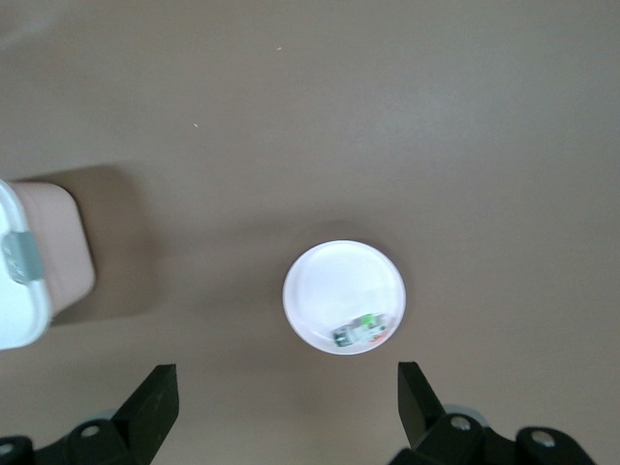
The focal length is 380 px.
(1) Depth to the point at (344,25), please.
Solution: About 0.514 m
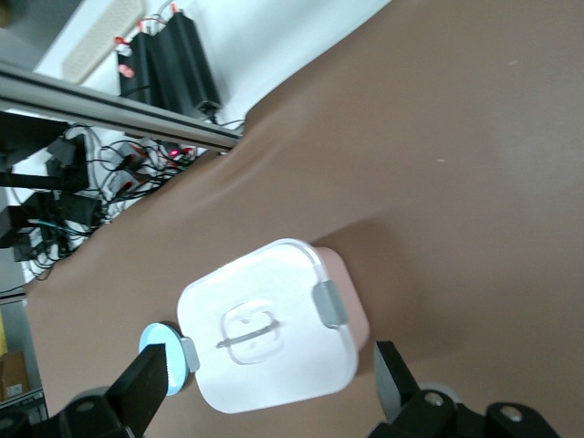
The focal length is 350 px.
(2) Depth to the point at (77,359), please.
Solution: About 1.154 m
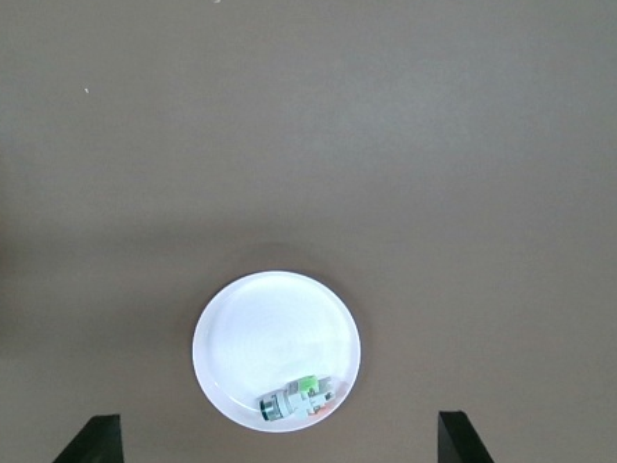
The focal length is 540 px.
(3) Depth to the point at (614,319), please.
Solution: About 0.601 m
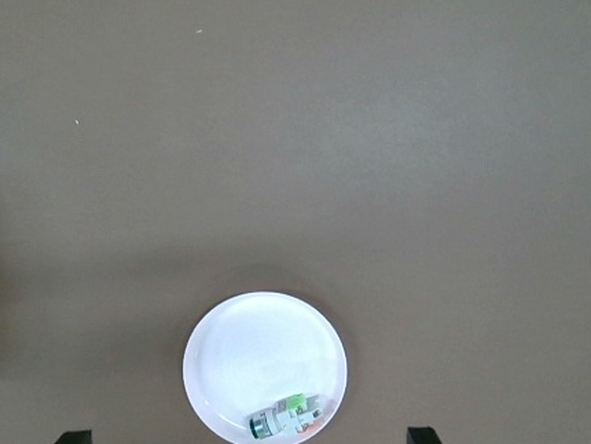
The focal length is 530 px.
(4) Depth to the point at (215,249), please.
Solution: About 0.592 m
